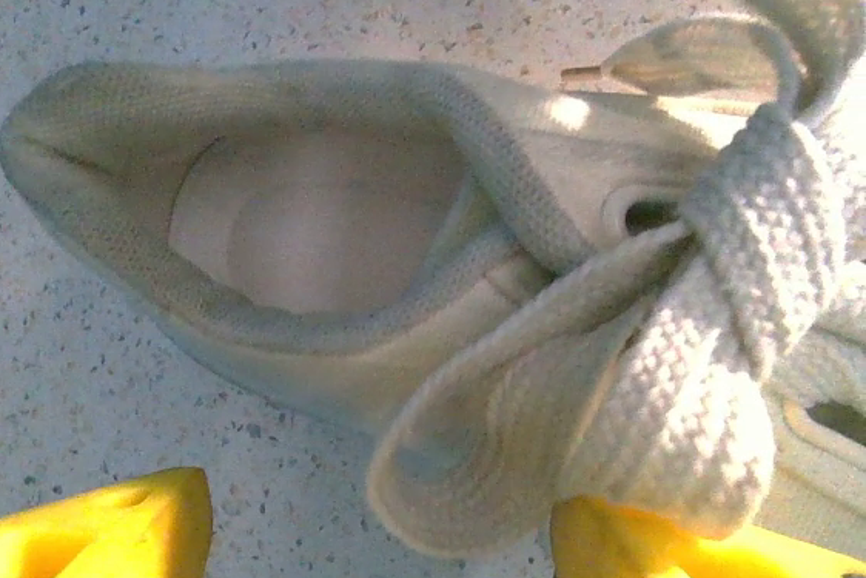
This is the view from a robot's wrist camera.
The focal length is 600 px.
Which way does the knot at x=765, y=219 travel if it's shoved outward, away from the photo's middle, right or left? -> Right
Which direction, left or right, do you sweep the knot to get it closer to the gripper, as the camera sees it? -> Left
